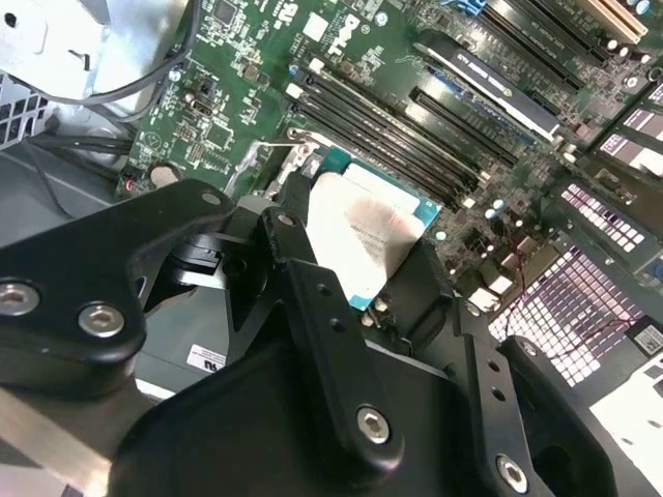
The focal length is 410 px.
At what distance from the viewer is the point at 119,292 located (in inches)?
2.61

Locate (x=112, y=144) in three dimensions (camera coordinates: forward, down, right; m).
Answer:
(0.309, -0.077, -0.165)

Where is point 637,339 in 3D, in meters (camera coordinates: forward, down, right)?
(0.215, 0.049, 0.163)

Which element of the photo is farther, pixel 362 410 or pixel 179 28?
pixel 179 28

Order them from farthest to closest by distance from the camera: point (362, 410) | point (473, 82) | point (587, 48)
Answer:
point (587, 48) > point (473, 82) > point (362, 410)

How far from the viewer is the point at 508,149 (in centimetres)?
30.2

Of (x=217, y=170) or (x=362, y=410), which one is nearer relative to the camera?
(x=362, y=410)

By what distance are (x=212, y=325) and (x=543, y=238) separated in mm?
263

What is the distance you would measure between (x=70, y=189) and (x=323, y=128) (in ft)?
0.643

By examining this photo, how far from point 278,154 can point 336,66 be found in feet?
0.243

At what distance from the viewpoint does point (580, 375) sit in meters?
0.244

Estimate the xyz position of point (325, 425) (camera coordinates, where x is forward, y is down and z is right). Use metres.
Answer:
(0.061, 0.027, -0.001)

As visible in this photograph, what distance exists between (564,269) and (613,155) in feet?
0.307

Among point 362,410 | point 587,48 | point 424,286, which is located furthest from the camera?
point 587,48

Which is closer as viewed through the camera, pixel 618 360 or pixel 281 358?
pixel 281 358

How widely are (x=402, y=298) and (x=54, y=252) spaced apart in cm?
10.5

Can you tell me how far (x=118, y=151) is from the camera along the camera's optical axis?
1.021 feet

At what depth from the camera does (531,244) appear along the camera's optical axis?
324mm

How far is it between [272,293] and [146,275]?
27 mm

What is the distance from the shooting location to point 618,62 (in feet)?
0.891

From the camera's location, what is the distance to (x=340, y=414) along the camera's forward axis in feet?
0.200

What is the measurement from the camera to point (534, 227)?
1.076ft

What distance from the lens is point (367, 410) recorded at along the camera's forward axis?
0.064 metres
